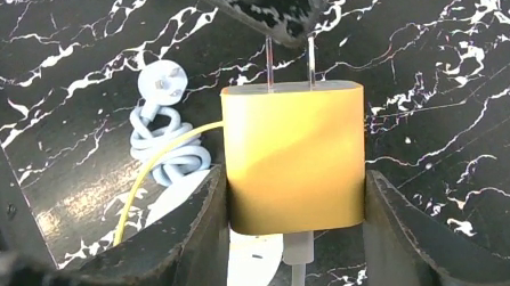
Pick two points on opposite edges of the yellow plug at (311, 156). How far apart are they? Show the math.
True size: about 3.9 cm
Endpoints: (226, 161), (363, 153)
Apparent size = sqrt((363 - 226)^2 + (161 - 153)^2) = 137 px
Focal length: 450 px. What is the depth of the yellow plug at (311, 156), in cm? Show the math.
Depth = focal length * true size / apparent size = 450 * 3.9 / 137 = 12.8 cm
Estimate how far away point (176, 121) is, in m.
0.345
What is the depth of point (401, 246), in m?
0.088
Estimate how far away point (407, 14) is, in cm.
40.3
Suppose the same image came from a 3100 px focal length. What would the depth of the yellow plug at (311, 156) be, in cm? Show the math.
Depth = focal length * true size / apparent size = 3100 * 3.9 / 137 = 88.2 cm
